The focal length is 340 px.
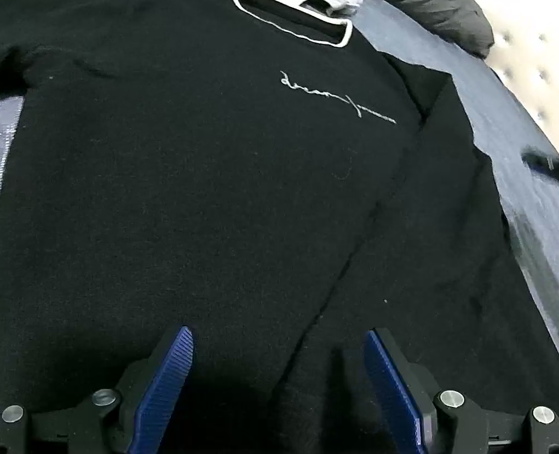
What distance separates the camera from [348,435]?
12.4cm

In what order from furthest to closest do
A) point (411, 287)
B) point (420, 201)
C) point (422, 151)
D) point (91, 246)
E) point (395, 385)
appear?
point (422, 151)
point (420, 201)
point (411, 287)
point (91, 246)
point (395, 385)

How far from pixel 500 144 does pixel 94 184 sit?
651mm

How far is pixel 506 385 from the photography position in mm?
182

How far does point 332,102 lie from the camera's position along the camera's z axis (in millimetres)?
265

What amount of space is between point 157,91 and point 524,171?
0.64 m

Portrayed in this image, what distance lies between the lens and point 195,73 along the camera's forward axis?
199 millimetres

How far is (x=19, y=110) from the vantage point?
0.13m

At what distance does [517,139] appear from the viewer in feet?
2.04

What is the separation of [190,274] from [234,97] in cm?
12.4

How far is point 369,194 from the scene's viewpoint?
8.59 inches

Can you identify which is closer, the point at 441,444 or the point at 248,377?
the point at 441,444

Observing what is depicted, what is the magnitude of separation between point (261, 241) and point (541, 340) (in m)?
0.27

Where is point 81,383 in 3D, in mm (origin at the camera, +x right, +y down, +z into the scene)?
(-68, 53, 92)

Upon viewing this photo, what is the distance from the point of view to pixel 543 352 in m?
0.22

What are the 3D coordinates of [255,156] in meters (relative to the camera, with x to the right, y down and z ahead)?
(-0.013, -0.039, 0.185)

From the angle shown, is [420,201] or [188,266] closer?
[188,266]

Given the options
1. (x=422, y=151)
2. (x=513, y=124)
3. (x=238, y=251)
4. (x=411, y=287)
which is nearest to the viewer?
(x=238, y=251)

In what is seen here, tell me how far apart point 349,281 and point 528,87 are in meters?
1.12

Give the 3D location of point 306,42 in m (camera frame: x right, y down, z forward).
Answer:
(0.029, -0.194, 0.318)

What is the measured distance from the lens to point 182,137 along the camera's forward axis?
0.17 m

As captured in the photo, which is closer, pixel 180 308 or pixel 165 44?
pixel 180 308

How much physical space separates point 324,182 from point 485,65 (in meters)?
1.12
